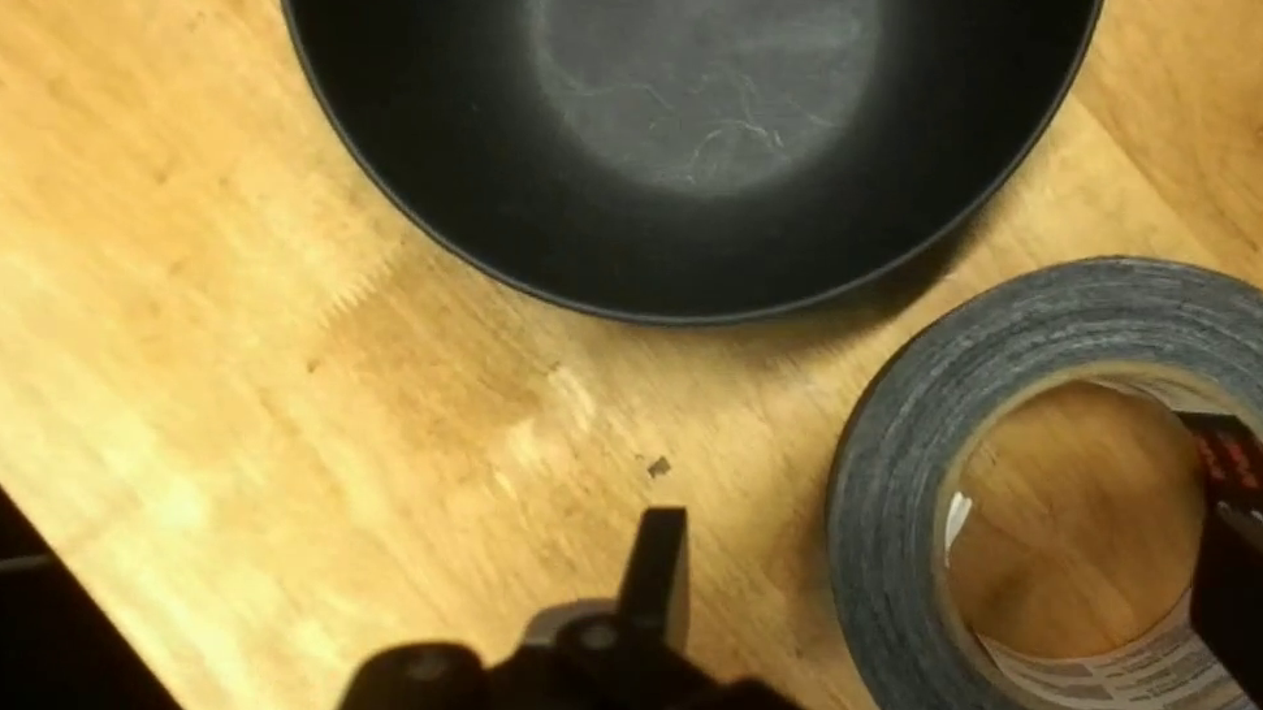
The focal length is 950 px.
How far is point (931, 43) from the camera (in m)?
0.246
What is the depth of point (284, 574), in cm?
27.1
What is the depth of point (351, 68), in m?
0.205
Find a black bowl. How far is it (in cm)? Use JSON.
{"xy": [687, 126], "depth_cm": 25.6}
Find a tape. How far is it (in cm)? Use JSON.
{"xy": [1149, 328], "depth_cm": 20.8}
